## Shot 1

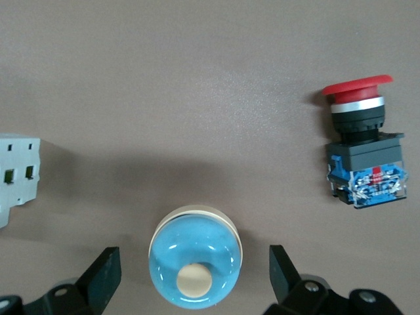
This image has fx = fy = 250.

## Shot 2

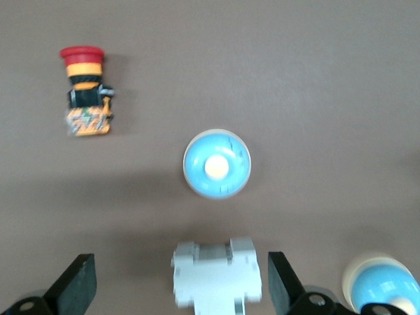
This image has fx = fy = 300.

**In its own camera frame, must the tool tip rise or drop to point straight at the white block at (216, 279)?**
Down

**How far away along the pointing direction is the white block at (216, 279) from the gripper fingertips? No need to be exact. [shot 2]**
~86 mm

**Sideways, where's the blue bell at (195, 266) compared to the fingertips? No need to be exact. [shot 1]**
Right by 2 mm

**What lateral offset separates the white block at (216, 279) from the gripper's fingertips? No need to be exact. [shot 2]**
Right by 26 mm

